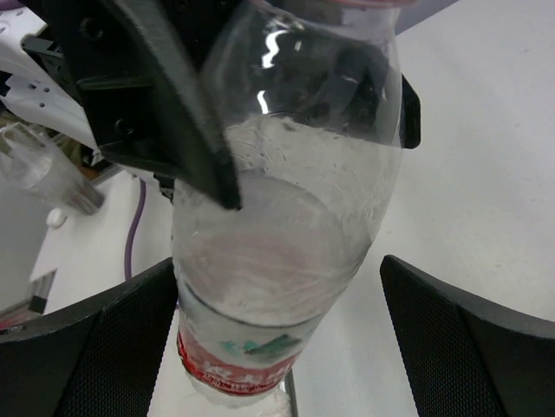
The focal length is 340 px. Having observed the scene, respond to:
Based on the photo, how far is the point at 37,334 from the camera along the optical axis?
0.223 feet

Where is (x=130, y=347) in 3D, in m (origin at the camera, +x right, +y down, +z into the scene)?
(-0.045, 0.039, 0.099)

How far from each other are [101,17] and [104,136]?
0.117 ft

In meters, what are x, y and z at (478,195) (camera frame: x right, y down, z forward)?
(0.210, -0.020, 0.367)

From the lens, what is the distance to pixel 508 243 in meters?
0.328

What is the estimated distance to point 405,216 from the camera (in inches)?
15.64

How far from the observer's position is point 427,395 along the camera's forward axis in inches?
4.09

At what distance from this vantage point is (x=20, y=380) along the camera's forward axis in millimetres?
58

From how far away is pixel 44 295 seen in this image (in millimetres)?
696

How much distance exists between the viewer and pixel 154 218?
63.6 centimetres

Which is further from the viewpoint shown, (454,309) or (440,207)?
(440,207)

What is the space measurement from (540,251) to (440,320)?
290 mm

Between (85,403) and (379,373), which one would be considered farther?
(379,373)

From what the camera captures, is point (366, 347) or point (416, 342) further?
point (366, 347)

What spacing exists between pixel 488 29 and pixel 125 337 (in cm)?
59.4

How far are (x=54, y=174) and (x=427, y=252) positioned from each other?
2.307ft

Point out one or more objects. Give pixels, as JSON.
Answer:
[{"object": "clear unlabelled bottle", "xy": [42, 178]}]

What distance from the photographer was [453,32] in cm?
51.5
